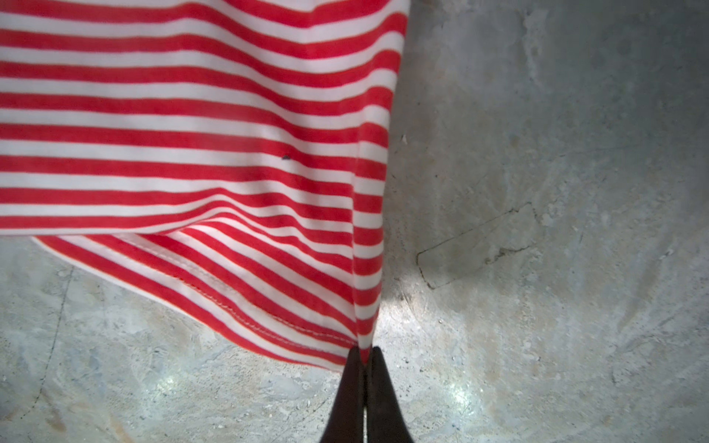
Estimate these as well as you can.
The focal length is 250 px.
- what is distance between the surface at (79,275) and the surface at (461,258)
(in centimetres) Format: JSON
- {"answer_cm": 18.6}
- I want to know how far the surface at (631,240) is from the surface at (106,72). (in centimetres) Format: JSON
- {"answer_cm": 21.9}
- Estimate how far from the lens the surface at (153,316) is. (in centimetres) Format: JSON
- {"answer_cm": 12.8}
